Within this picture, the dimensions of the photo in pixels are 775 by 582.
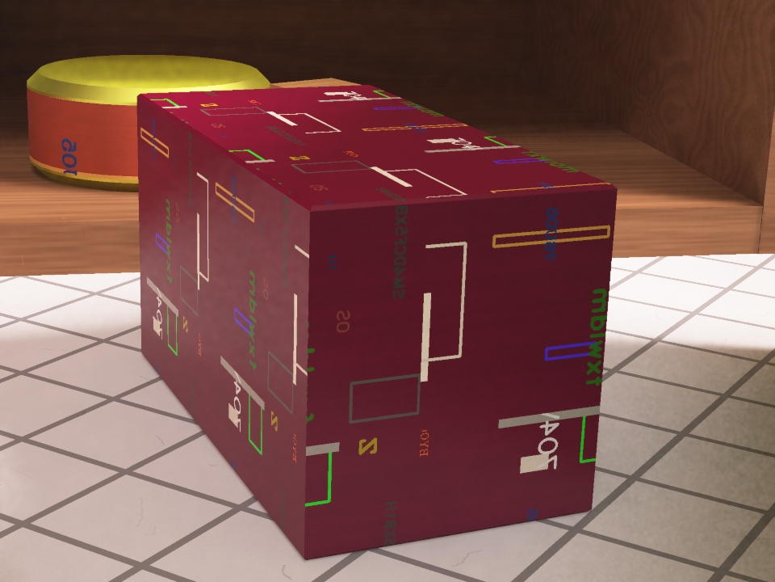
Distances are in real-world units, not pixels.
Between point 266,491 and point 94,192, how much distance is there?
0.216 m

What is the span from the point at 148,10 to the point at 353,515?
1.561 feet

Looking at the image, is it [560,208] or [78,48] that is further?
[78,48]

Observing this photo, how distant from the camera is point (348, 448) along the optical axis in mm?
275

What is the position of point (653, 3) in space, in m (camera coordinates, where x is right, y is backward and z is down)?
(0.107, -0.585, -0.115)

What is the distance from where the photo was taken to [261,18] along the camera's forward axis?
720 millimetres

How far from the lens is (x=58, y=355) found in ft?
1.262

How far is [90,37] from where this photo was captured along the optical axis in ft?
2.314

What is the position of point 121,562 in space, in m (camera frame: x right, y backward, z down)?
(-0.050, -0.277, 0.051)

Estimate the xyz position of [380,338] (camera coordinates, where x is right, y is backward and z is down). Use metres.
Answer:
(-0.001, -0.272, 0.009)

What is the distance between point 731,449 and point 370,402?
106 millimetres

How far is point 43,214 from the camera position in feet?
1.500

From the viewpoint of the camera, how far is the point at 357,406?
274mm

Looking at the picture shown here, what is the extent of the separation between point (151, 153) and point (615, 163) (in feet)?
0.815

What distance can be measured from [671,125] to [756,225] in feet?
0.276

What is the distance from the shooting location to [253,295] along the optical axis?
0.961ft

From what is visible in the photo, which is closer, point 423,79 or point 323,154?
point 323,154

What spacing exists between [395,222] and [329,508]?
0.056 m

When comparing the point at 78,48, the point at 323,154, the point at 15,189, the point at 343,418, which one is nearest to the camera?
the point at 343,418

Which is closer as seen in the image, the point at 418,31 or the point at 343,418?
the point at 343,418

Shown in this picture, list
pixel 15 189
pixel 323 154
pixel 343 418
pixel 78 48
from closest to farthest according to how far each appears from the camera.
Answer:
pixel 343 418 < pixel 323 154 < pixel 15 189 < pixel 78 48

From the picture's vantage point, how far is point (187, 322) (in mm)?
341

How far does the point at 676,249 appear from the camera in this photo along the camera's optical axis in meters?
0.497
